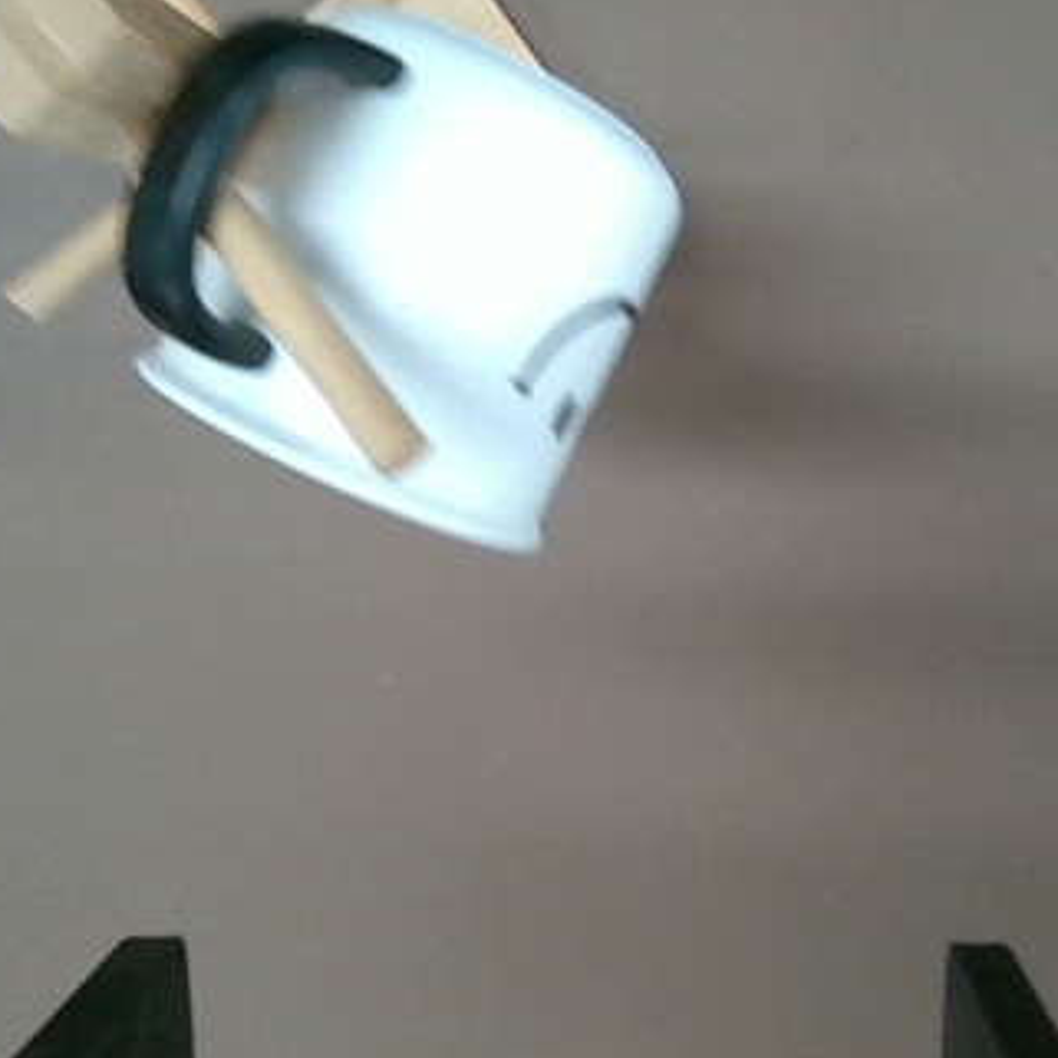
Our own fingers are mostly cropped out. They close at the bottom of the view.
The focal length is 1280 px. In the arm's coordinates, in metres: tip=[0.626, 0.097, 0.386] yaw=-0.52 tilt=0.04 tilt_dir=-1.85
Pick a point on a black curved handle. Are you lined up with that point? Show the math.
Black curved handle: at (219, 103)
Spot straight below the gripper: (618, 559)
Error right in the image: about -0.061 m
Error up in the image: about 0.129 m
Image right, in the arm's axes = (cos(yaw), sin(yaw)) = (cos(-0.52), sin(-0.52)) = (0.868, -0.497)
Image up, in the arm's axes = (-sin(yaw), cos(yaw)) = (0.497, 0.868)
Move = error right * image right + error up * image up = -0.061 * (0.868, -0.497) + 0.129 * (0.497, 0.868) = (0.011, 0.142) m
Goal = tip + move = (0.626, 0.097) + (0.011, 0.142) = (0.637, 0.239) m
Length of the move = sqrt(0.011^2 + 0.142^2) = 0.142 m
Lined up (within 0.02 m)? 0.142 >= 0.02, so no
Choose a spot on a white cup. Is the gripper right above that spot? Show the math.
White cup: at (482, 219)
Spot straight below the gripper: (618, 559)
Error right in the image: about -0.019 m
Error up in the image: about 0.112 m
Image right, in the arm's axes = (cos(yaw), sin(yaw)) = (cos(-0.52), sin(-0.52)) = (0.868, -0.497)
Image up, in the arm's axes = (-sin(yaw), cos(yaw)) = (0.497, 0.868)
Move = error right * image right + error up * image up = -0.019 * (0.868, -0.497) + 0.112 * (0.497, 0.868) = (0.039, 0.107) m
Goal = tip + move = (0.626, 0.097) + (0.039, 0.107) = (0.665, 0.204) m
Length of the move = sqrt(0.039^2 + 0.107^2) = 0.114 m
Lined up (within 0.02 m)? 0.114 >= 0.02, so no
